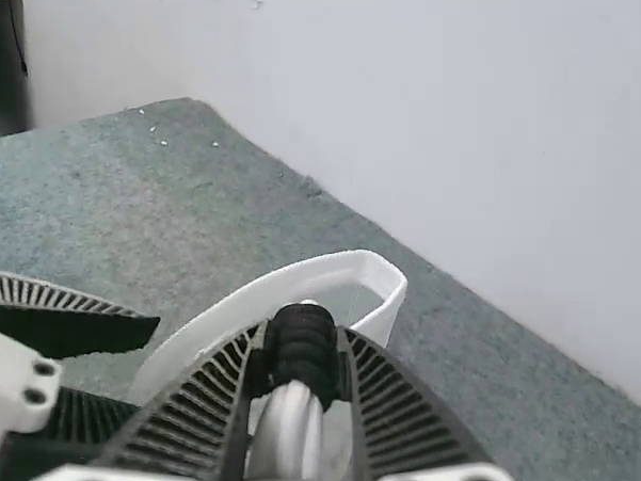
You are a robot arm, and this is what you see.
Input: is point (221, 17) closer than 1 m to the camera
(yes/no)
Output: Yes
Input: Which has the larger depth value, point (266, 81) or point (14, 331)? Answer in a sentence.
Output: Point (266, 81), it's more distant.
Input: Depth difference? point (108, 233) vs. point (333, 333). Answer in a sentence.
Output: Point (108, 233) is 0.358 m farther back.
